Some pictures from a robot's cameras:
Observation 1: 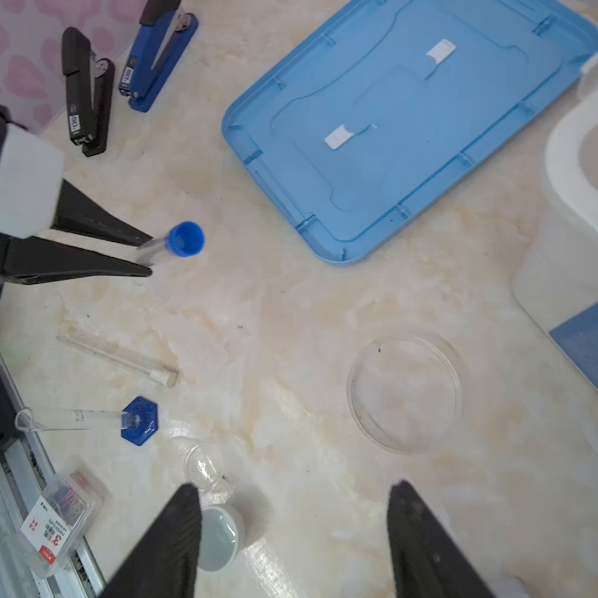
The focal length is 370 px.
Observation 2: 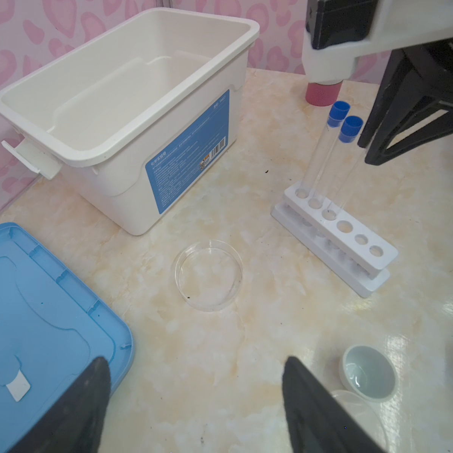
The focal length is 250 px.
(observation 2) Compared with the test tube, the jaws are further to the left in the image.
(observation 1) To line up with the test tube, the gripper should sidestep left.
